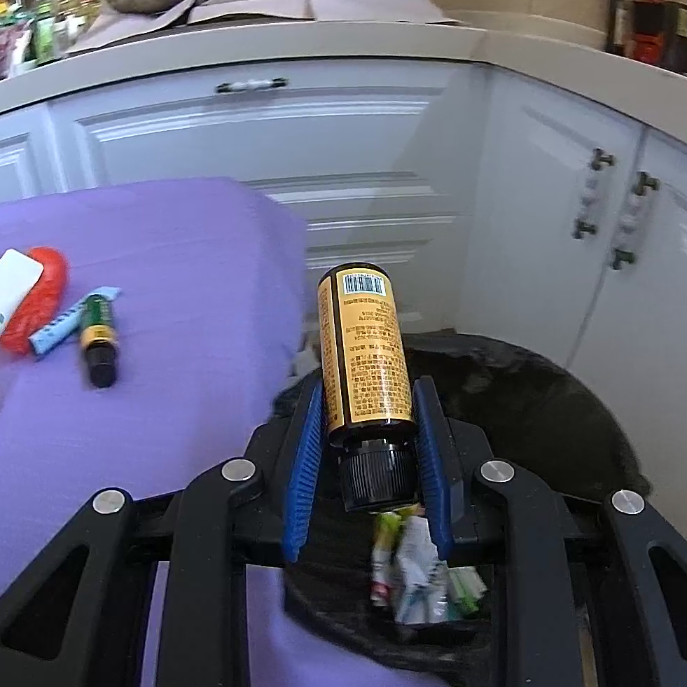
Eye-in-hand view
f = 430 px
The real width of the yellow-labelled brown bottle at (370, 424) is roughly 23 millimeters.
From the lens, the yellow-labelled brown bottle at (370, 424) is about 103 millimeters away.
